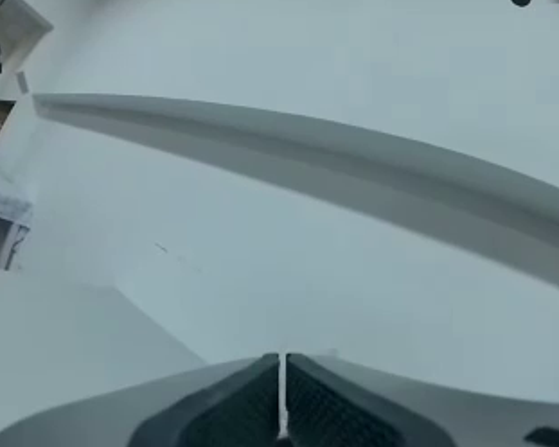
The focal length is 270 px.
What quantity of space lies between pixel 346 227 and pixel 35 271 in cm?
166.9

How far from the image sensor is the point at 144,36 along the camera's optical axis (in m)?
1.19

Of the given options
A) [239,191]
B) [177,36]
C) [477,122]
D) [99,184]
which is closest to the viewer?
[477,122]

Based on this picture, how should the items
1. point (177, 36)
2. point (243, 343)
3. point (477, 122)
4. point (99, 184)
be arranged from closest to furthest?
point (477, 122) → point (243, 343) → point (177, 36) → point (99, 184)

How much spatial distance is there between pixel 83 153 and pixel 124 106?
1.383 feet

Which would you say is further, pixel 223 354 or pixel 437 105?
pixel 223 354

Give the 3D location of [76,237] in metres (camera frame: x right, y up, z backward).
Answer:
(-0.989, -0.074, -1.139)

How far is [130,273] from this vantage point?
3.097 feet

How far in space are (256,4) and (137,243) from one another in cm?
108.0

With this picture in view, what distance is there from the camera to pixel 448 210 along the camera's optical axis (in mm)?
638

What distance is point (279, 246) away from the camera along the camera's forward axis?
30.36 inches

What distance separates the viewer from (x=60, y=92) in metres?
1.43

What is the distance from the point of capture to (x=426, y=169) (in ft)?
2.14

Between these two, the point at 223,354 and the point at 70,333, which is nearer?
the point at 70,333

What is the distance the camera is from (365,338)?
62.5 centimetres

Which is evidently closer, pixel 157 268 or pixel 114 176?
pixel 157 268

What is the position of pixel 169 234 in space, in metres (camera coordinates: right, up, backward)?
(-0.391, -0.039, -0.927)

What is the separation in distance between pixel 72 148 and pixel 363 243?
1752 mm

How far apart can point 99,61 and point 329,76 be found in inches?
58.85

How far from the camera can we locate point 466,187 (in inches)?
24.84

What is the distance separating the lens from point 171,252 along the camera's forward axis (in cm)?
90.1

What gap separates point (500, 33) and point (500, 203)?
497 millimetres

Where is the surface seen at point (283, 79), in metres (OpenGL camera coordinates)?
(0.011, 0.422, -0.735)
